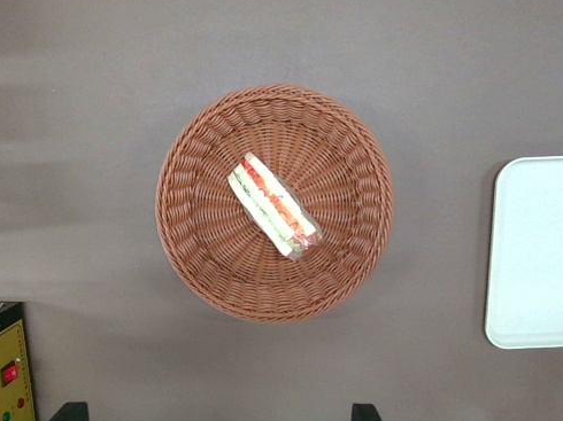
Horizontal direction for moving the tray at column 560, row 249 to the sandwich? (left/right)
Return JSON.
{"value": "left"}
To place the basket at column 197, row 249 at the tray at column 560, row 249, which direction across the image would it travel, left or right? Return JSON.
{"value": "right"}
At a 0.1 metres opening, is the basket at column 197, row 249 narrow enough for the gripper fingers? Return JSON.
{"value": false}
